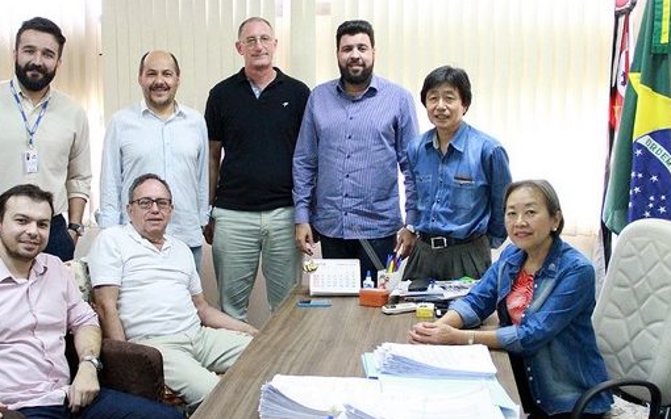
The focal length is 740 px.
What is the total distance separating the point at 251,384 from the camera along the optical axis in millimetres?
1732

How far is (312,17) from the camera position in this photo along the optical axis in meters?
4.04

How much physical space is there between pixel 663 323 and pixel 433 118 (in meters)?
1.11

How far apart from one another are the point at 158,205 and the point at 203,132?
64cm

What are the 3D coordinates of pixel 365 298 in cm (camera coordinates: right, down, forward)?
(10, 30, 246)

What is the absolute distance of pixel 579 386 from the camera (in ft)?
6.56

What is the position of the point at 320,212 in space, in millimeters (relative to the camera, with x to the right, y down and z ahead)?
(-69, 12, 3299)

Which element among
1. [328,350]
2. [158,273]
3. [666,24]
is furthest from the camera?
[666,24]

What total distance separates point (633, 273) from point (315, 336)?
960 mm

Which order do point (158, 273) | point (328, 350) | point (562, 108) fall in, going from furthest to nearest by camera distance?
point (562, 108) → point (158, 273) → point (328, 350)

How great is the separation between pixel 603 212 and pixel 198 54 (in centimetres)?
231

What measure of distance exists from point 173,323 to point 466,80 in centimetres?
139

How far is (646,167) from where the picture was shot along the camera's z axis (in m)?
3.28

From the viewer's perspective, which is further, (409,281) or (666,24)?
(666,24)

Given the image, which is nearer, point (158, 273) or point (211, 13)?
point (158, 273)

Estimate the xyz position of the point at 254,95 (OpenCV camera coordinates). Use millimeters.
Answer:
(-373, -528, 3380)

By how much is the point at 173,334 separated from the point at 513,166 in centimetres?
225

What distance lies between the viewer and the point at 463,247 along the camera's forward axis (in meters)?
2.76

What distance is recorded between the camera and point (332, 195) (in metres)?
3.24

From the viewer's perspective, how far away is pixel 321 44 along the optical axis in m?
4.16

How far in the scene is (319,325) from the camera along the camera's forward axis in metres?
2.23

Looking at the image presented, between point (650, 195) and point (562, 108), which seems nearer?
point (650, 195)

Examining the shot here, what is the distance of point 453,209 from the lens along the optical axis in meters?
2.75
